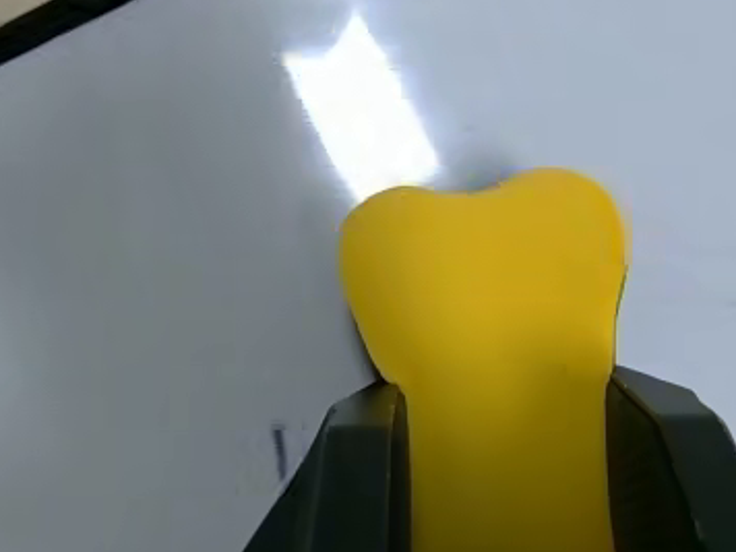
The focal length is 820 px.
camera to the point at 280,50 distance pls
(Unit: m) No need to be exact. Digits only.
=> 0.12
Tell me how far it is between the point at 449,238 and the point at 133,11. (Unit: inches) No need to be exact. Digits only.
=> 2
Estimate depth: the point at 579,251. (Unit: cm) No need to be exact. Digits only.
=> 10
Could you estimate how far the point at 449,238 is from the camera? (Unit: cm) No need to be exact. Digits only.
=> 10
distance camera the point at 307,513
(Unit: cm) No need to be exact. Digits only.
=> 7
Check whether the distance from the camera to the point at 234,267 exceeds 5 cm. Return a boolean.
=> True
